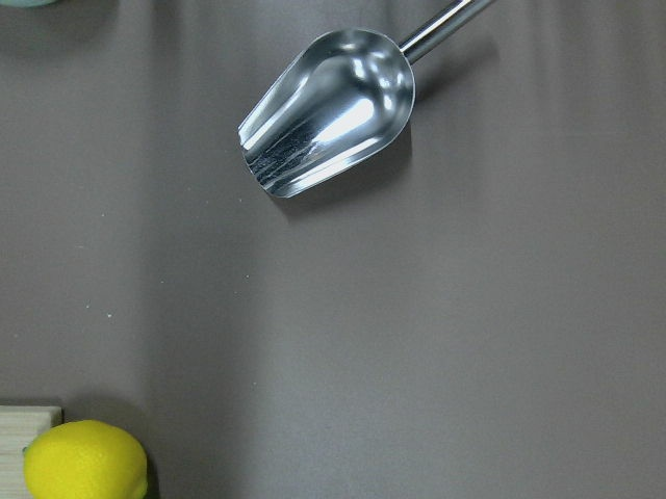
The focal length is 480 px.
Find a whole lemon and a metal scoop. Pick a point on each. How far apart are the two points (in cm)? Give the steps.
Whole lemon: at (81, 460), depth ≈ 33.9 cm
Metal scoop: at (340, 103), depth ≈ 36.4 cm
Offset in the image plane ≈ 31.8 cm
Depth offset = 36.4 − 33.9 = 2.5 cm
Straight-line distance = √(offset in the image plane² + depth offset²) = √(31.8² + 2.5²) = 31.9 cm
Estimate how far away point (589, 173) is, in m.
0.388
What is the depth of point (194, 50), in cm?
40.0
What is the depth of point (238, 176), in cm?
39.5
